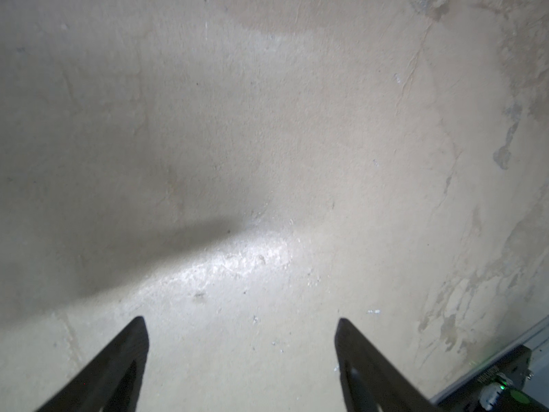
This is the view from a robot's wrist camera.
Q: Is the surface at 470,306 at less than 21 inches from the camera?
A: yes
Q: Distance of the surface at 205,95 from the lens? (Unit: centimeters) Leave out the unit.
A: 10.7
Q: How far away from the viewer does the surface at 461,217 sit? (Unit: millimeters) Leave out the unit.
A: 229
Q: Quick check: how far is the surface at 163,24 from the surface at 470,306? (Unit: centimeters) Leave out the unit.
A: 35.8
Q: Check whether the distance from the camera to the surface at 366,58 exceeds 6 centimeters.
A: yes
